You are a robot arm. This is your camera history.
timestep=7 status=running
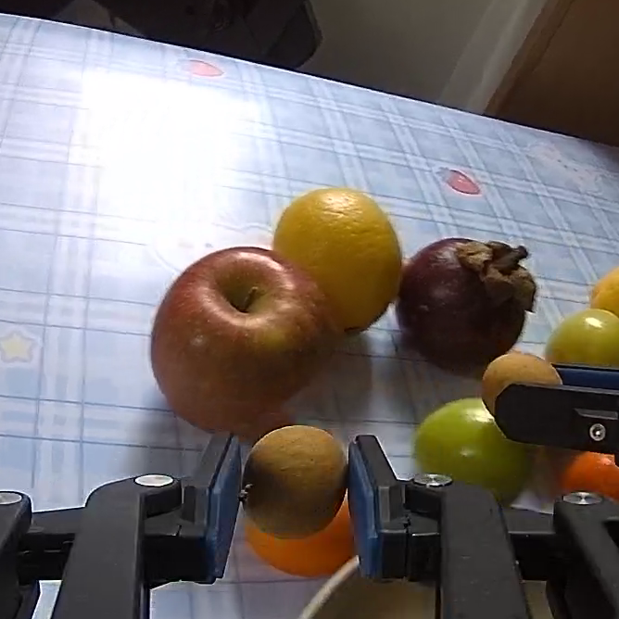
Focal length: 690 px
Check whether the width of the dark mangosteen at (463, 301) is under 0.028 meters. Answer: No.
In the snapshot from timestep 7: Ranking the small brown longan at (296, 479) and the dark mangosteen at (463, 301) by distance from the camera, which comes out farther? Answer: The dark mangosteen.
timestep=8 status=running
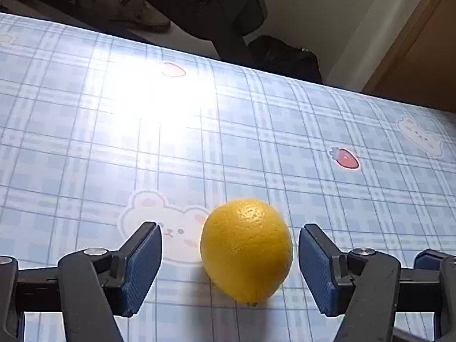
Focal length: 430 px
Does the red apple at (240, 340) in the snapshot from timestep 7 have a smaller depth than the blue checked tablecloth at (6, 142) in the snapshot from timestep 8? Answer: Yes.
